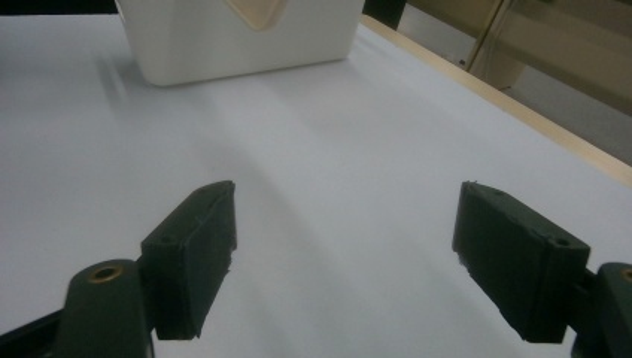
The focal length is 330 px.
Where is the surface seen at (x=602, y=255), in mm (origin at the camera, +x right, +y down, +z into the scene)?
(229, 62, 257)

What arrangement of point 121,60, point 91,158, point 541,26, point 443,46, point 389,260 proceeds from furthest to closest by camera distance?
point 443,46, point 541,26, point 121,60, point 91,158, point 389,260

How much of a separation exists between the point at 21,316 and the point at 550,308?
0.235 m

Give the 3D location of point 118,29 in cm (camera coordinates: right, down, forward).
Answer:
(-25.7, -19.5, 41.9)

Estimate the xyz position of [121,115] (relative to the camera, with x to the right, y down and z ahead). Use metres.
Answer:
(-0.180, -0.058, 0.299)

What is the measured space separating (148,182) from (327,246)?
145 mm

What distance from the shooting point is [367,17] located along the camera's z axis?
2.192 feet

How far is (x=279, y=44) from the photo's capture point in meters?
0.373

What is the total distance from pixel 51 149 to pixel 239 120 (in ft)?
0.505

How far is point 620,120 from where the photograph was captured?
1945 millimetres

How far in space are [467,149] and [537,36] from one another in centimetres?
147.9

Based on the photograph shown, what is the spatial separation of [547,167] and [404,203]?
0.183 meters

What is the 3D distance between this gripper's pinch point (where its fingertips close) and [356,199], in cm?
15.5

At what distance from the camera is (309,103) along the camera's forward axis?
35.7 centimetres

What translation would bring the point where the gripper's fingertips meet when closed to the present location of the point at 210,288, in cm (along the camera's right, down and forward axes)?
(-3.4, 2.0, -3.4)

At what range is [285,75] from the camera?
0.394 metres

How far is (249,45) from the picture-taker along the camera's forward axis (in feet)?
1.161

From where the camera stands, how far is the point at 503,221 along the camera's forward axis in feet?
0.258

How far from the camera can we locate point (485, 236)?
86mm

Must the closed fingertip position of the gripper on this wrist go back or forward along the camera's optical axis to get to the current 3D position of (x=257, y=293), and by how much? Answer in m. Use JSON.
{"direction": "forward", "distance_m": 0.085}

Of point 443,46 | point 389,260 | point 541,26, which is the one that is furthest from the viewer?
point 443,46

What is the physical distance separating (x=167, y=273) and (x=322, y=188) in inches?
8.13

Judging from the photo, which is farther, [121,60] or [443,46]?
[443,46]

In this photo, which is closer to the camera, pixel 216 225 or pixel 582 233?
pixel 216 225

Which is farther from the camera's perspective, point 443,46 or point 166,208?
point 443,46

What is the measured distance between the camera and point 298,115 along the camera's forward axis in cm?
33.9

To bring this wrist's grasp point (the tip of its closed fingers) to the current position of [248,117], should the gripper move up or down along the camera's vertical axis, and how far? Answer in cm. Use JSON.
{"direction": "up", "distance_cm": 6.8}
